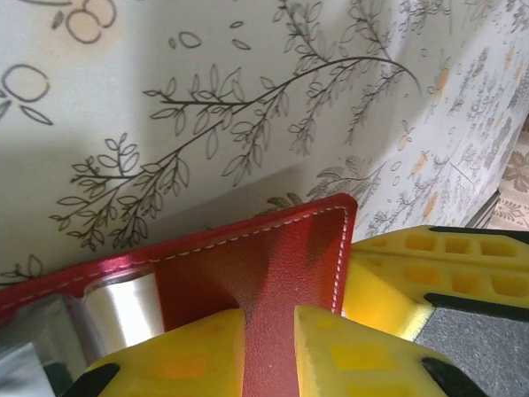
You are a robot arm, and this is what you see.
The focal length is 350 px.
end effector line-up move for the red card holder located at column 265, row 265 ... 1 mm to the left; 17 mm up
